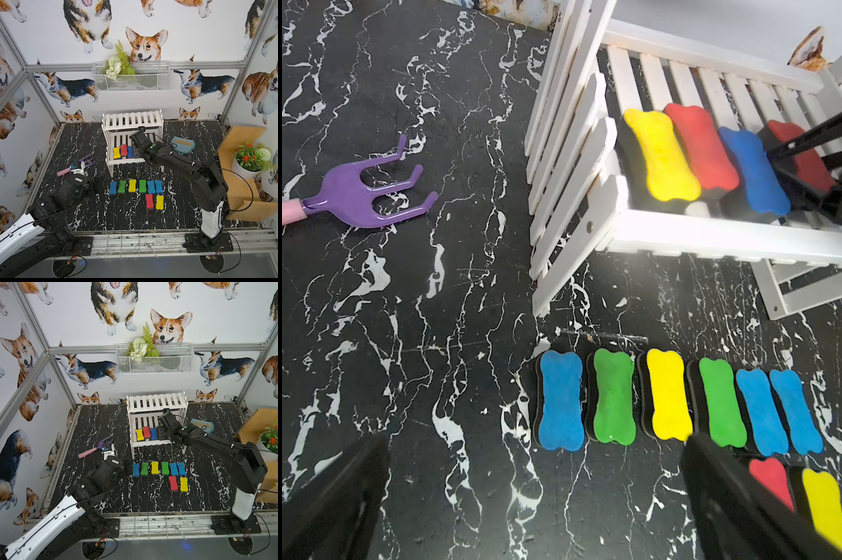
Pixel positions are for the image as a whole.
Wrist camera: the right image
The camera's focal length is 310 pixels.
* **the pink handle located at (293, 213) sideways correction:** Left 0.21m.
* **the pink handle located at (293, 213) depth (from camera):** 0.27m.
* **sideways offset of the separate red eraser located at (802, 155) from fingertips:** Right 0.19m.
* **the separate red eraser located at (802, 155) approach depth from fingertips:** 0.18m.
